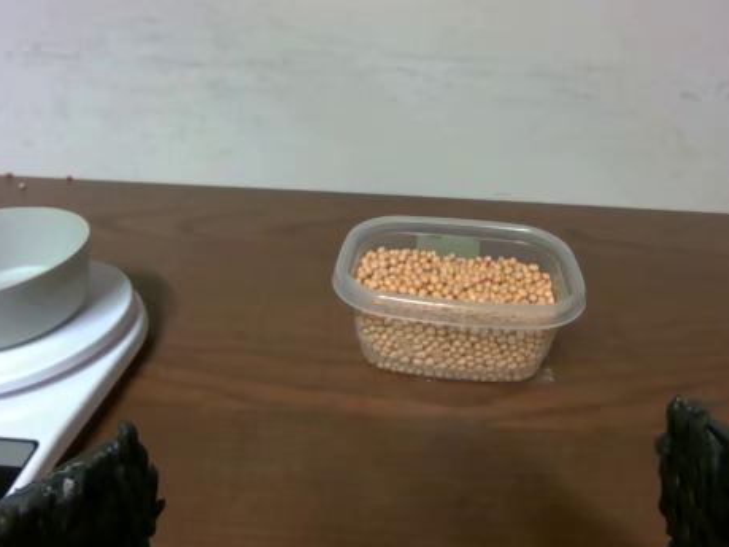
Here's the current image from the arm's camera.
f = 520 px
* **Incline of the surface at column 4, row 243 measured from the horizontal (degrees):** 71
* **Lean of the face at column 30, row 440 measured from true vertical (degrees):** 84
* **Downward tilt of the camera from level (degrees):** 32
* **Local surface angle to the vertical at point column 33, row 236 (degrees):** 23
